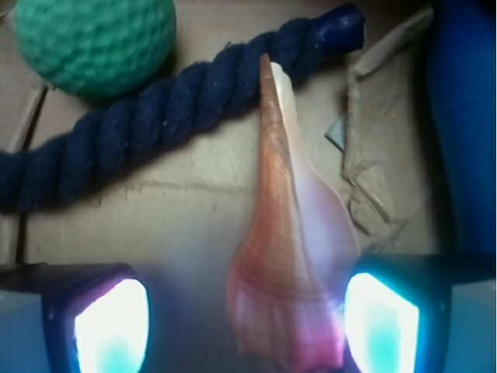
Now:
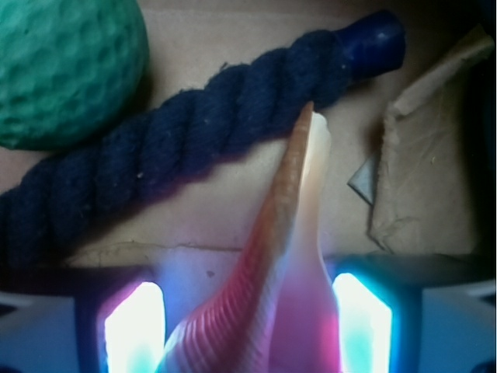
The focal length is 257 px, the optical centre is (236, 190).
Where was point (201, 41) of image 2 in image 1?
[208, 27]
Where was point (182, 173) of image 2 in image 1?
[195, 124]
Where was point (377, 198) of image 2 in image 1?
[347, 145]
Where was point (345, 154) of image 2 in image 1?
[322, 112]
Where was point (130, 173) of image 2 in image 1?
[158, 121]
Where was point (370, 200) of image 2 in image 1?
[342, 148]
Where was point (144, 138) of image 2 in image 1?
[168, 95]
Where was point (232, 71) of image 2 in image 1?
[234, 48]
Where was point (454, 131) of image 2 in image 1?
[412, 93]
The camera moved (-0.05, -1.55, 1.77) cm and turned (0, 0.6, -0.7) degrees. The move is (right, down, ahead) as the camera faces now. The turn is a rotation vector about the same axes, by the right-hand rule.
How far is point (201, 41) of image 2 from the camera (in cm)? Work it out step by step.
Match in image 1: (208, 27)
Lens distortion: too large to triangulate
Depth by eye ≈ 6.2 cm
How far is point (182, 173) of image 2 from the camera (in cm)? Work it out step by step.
Match in image 1: (195, 124)
Lens distortion: small
With the camera's turn undone = (195, 124) rotated by (0, -0.6, 0.7) degrees = (193, 123)
Disparity in y = 123 - 173 = -50 px
Pixels from centre = 123 - 190 = -67 px
Depth = (focal length * move down - pixels from centre * move ahead) / disparity = (257 * (-1.55) - (-67) * 1.77) / (-50) = (-398.35 - (-118.59)) / (-50) = -279.76 / (-50) = 5.6 cm
